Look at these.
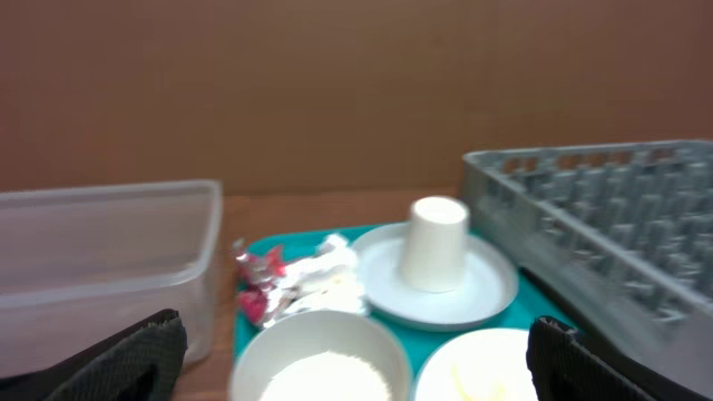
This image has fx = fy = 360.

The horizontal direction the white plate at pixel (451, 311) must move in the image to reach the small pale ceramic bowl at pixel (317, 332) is left.
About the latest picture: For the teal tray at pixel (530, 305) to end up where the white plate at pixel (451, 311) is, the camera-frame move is 3.4 in to the left, 0.1 in down and 0.4 in back.
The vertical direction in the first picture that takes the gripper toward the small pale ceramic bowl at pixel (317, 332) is down.
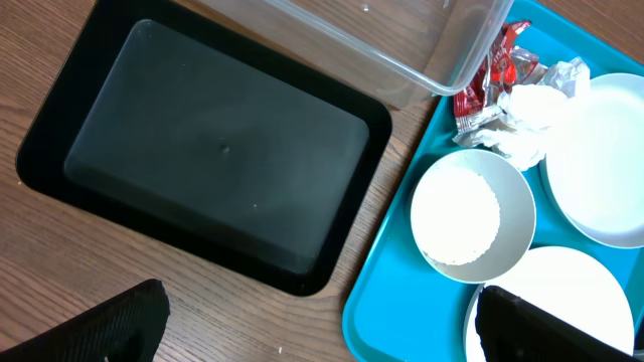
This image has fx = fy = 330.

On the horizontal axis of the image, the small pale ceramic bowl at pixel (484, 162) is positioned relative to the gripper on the right.
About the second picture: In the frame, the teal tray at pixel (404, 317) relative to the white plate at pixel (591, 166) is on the left.
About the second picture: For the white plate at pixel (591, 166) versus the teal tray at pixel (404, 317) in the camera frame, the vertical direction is up.
